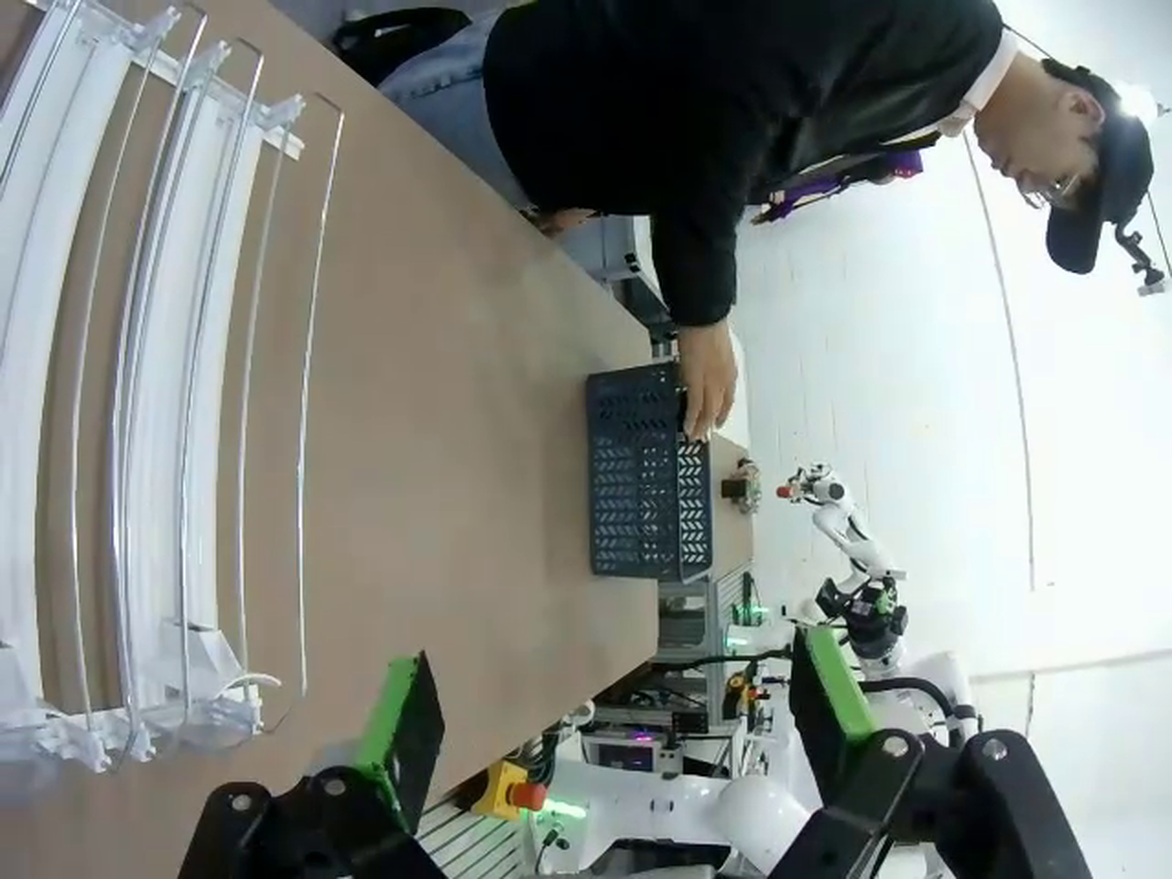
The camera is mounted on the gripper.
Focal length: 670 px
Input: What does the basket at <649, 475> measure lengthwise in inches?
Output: I'd put the basket at <649, 475> at 10.8 inches.
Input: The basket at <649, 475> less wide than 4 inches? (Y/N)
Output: N
